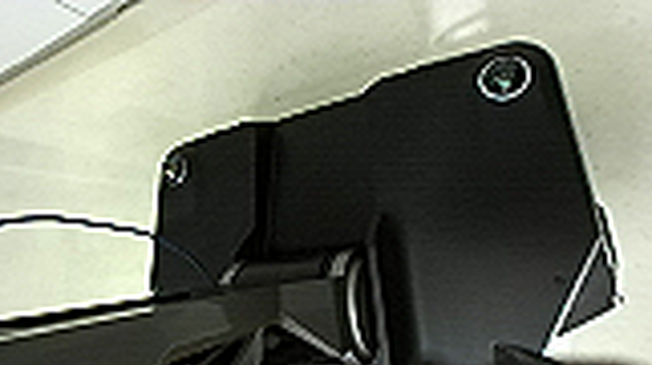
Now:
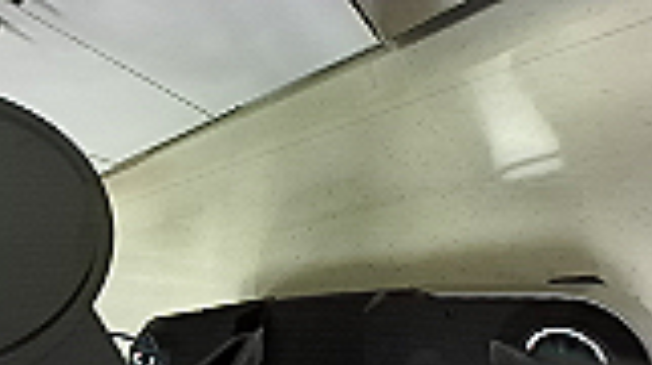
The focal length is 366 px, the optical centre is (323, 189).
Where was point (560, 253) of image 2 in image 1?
hidden
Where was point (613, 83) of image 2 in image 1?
out of view
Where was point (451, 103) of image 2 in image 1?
out of view
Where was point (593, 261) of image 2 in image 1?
hidden
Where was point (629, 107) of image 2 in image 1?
out of view
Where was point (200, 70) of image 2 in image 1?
out of view
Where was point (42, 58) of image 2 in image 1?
out of view
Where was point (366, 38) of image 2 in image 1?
out of view
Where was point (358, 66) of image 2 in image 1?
out of view
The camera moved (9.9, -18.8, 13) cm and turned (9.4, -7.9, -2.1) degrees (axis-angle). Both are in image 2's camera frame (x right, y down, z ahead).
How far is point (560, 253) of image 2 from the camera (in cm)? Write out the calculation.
Match in image 1: hidden, so can't triangulate
Estimated depth ≈ 56.0 cm
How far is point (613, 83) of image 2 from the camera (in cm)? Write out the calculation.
Match in image 1: out of view, so can't triangulate
Estimated depth ≈ 58.6 cm
